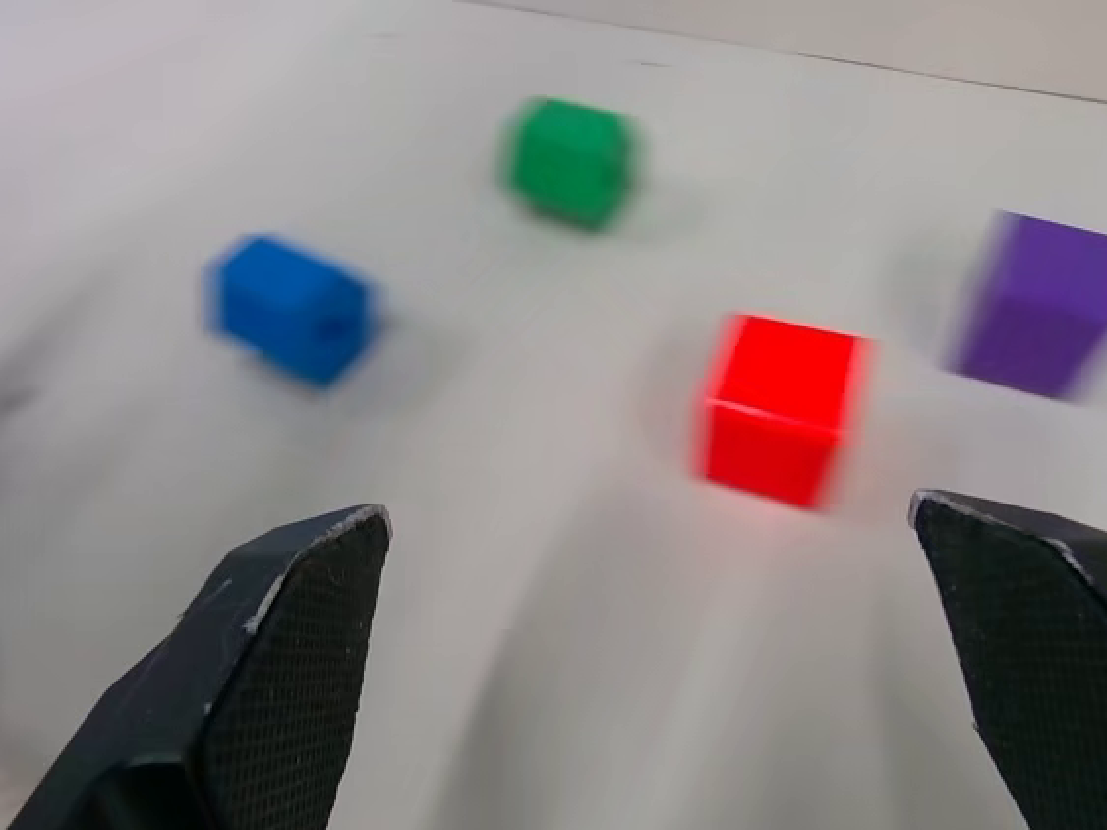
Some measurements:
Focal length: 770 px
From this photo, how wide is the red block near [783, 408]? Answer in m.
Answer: approximately 0.028m
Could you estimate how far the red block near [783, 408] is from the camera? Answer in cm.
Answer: approximately 15.5cm
